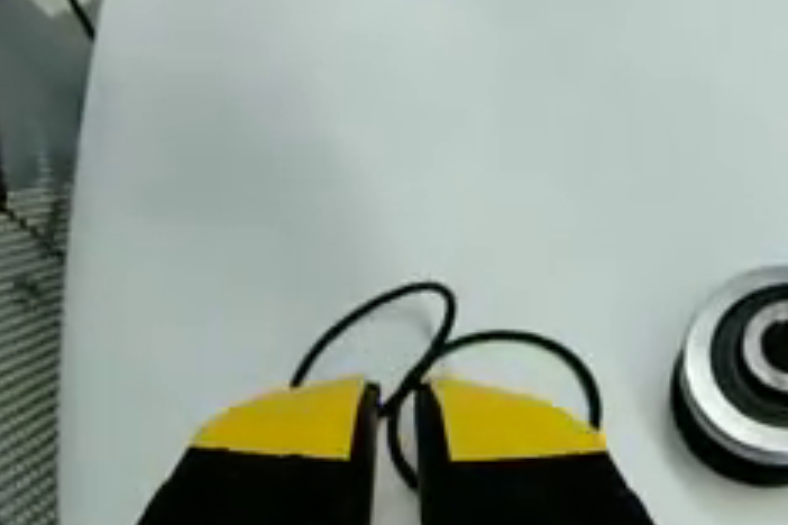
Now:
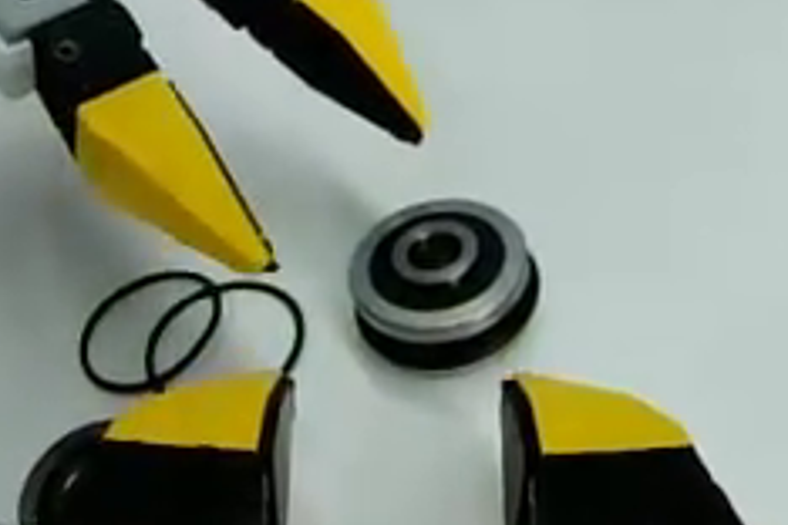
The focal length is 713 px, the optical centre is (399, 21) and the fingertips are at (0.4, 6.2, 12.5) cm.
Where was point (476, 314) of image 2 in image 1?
out of view
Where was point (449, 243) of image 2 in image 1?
out of view
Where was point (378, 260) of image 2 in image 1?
[723, 349]
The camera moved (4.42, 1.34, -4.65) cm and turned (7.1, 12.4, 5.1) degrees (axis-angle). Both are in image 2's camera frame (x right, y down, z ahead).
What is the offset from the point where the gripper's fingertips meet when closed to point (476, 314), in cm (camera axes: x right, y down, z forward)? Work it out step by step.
In image 1: out of view, so can't triangulate
Estimated depth ~ 14.0 cm
Right of the camera ~ 1.6 cm
Down from the camera ~ 6.2 cm
From the fingertips = (right, down, depth) - fingertips = (1.6, 6.2, 14.0) - (0.4, 6.2, 12.5) = (1.2, 0.0, 1.5) cm
Between the fingers? maybe
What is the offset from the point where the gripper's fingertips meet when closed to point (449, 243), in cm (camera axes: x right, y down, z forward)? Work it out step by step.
In image 1: out of view, so can't triangulate
Estimated depth ~ 15.8 cm
Right of the camera ~ 1.2 cm
Down from the camera ~ 5.1 cm
From the fingertips = (right, down, depth) - fingertips = (1.2, 5.1, 15.8) - (0.4, 6.2, 12.5) = (0.8, -1.1, 3.3) cm
Between the fingers? no
